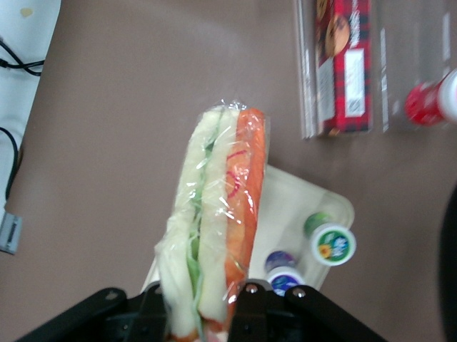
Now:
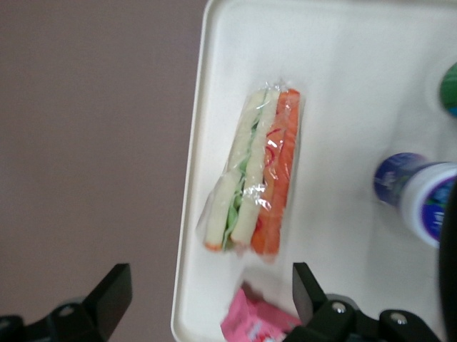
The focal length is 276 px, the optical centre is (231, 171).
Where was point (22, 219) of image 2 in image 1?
[47, 230]
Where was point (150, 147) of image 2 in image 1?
[148, 210]
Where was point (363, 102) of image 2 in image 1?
[267, 220]
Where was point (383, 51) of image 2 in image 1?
[281, 198]
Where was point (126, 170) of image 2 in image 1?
[129, 219]
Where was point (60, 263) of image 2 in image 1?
[63, 264]
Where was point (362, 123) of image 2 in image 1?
[264, 230]
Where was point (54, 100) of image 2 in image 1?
[96, 166]
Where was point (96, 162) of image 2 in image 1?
[111, 208]
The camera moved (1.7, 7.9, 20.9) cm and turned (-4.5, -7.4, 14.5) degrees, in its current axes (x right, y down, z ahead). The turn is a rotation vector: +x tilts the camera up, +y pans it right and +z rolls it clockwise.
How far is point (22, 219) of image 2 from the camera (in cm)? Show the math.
Same point in image 1: (47, 230)
Lens distortion: small
With the camera's turn undone = (47, 230) rotated by (4.5, 7.4, -14.5) degrees = (113, 241)
Parallax in x = 113 - 22 = 91 px
Pixels from centre = 113 - 231 = -118 px
Depth = (focal length * move right - pixels from centre * move ahead) / parallax = (276 * 1.7 - (-118) * 20.9) / 91 = (469.2 - (-2466.2)) / 91 = 2935.4 / 91 = 32.3 cm
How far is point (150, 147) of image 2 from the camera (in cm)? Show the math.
Same point in image 1: (148, 210)
Lens distortion: small
With the camera's turn undone = (148, 210) rotated by (4.5, 7.4, -14.5) degrees = (195, 202)
Parallax in y = 202 - 147 = 55 px
Pixels from centre = 202 - 171 = 31 px
Depth = (focal length * move down - pixels from centre * move ahead) / parallax = (276 * 7.9 - 31 * 20.9) / 55 = (2180.4 - 647.9) / 55 = 1532.5 / 55 = 27.9 cm
